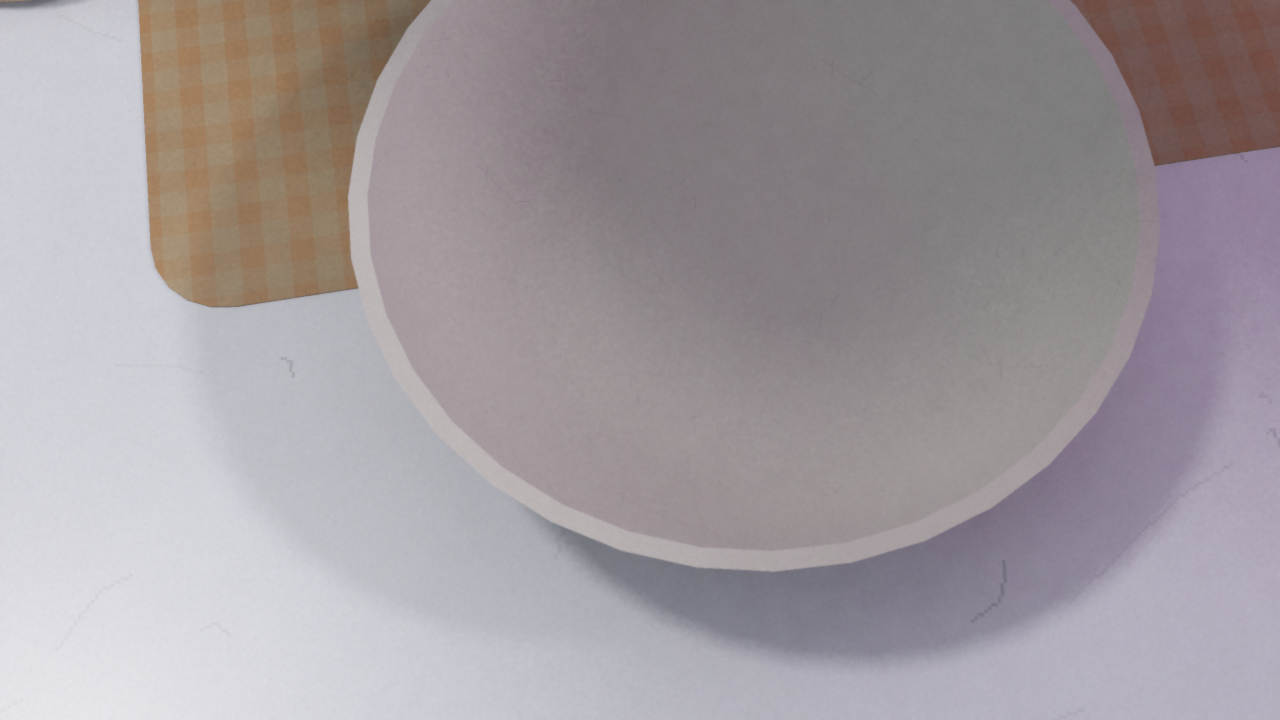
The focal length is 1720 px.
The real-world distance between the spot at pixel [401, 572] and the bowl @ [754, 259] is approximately seventy-nine millimetres.
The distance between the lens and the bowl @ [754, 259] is two hundred ninety-two millimetres.
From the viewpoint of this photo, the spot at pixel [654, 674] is two hundred sixty-seven millimetres away.
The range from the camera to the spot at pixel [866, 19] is two hundred ninety-nine millimetres.
